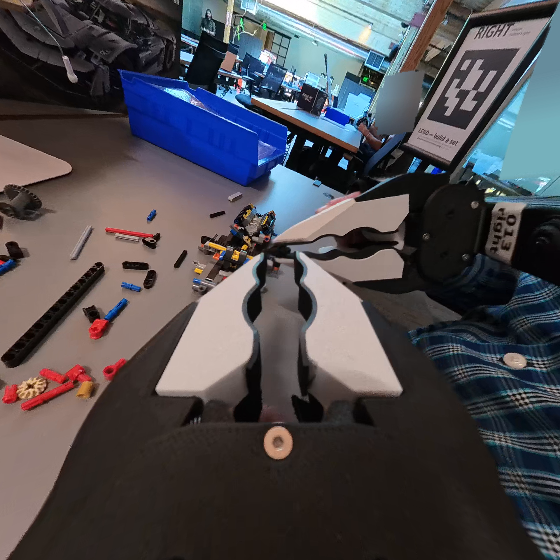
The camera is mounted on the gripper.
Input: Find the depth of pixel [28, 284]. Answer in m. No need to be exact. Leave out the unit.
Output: 0.19
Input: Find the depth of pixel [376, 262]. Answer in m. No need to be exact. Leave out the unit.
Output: 0.18
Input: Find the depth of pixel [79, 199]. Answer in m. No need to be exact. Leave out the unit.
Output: 0.29
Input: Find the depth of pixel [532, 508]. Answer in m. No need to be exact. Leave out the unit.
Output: 0.12
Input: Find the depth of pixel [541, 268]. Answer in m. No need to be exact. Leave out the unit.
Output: 0.13
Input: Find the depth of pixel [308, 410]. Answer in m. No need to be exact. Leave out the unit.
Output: 0.19
